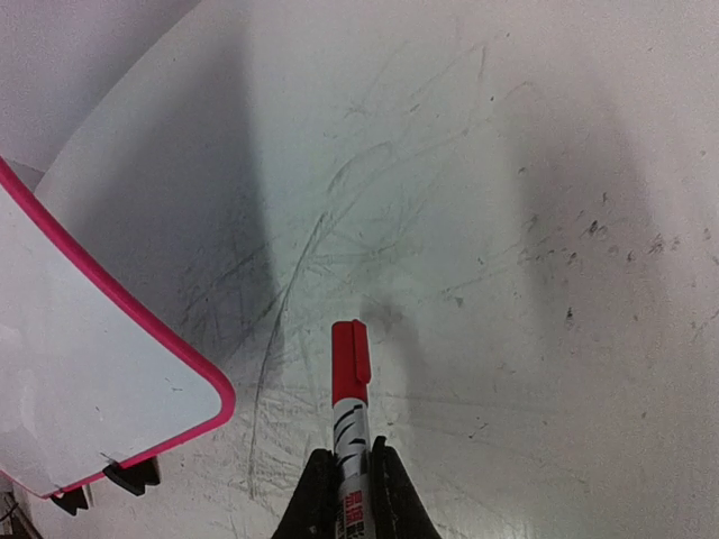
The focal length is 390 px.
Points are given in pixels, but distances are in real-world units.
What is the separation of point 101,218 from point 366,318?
357 millimetres

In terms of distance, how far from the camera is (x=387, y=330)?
165mm

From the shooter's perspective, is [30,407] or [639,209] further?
[30,407]

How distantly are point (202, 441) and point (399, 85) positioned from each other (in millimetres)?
236

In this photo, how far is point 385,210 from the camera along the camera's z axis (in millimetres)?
178

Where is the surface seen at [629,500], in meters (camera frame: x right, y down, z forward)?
(0.100, 0.083, 0.096)

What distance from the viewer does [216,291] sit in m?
0.23

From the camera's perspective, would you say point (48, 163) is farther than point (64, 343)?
Yes

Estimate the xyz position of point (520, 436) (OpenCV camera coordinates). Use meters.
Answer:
(0.063, 0.062, 0.125)

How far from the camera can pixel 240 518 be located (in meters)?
0.18

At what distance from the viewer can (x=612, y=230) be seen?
123 mm

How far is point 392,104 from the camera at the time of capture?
191 mm

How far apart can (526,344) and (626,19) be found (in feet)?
0.55

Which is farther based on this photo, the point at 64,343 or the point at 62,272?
the point at 64,343

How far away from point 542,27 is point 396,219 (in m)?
0.13

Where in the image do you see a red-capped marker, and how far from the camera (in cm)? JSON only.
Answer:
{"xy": [349, 393], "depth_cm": 10.9}

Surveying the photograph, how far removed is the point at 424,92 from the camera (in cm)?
18.2

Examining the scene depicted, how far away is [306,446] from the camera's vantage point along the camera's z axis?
172 millimetres
